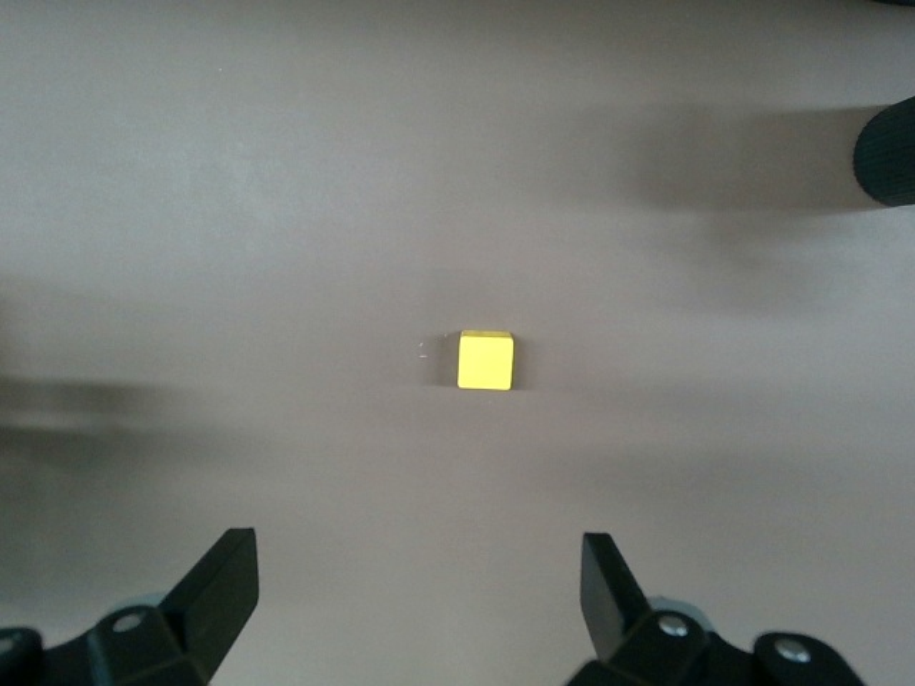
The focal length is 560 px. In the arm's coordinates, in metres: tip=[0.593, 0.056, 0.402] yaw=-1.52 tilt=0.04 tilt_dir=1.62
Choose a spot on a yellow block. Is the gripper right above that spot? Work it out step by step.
Yellow block: at (488, 350)
Where the gripper would land: (460, 365)
Offset right in the picture ≈ 0.026 m
Offset up in the picture ≈ 0.013 m
Picture right, in the arm's axes = (cos(yaw), sin(yaw)) = (cos(-1.52), sin(-1.52)) = (0.051, -0.999)
Picture up, in the arm's axes = (-sin(yaw), cos(yaw)) = (0.999, 0.051)
Move = offset right * picture right + offset up * picture up = 0.026 * (0.051, -0.999) + 0.013 * (0.999, 0.051) = (0.014, -0.025) m
Goal = tip + move = (0.593, 0.056) + (0.014, -0.025) = (0.607, 0.031) m
Length of the move = sqrt(0.014^2 + (-0.025)^2) = 0.029 m
Lined up (within 0.02 m)? 0.029 >= 0.02, so no
